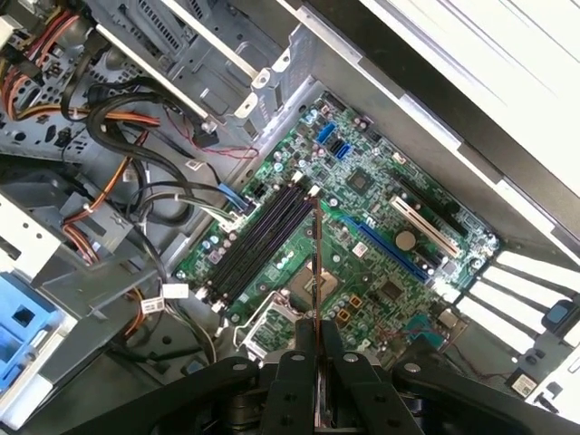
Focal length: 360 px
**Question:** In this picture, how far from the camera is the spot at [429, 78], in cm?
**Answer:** 20.0

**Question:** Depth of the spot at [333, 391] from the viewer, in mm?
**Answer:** 108

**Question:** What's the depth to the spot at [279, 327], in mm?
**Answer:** 376

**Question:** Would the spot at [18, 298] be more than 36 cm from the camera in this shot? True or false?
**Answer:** False

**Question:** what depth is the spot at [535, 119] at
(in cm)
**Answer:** 37.0

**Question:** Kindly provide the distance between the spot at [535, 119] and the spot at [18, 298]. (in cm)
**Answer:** 47.3

